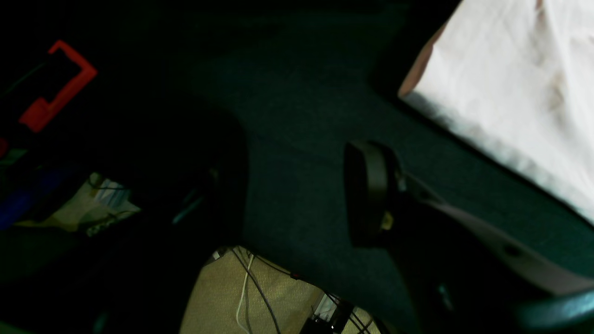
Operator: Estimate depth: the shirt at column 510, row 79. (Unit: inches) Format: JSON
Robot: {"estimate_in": 6.7}
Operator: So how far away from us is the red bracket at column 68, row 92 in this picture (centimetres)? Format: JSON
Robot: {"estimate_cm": 15.4}
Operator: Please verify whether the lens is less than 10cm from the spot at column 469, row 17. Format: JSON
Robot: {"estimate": false}
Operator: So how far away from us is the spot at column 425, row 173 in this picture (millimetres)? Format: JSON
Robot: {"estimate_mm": 173}
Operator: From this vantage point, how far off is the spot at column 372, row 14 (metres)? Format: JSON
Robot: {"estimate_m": 0.170}
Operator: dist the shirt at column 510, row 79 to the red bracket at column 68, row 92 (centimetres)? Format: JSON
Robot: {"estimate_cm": 28.8}
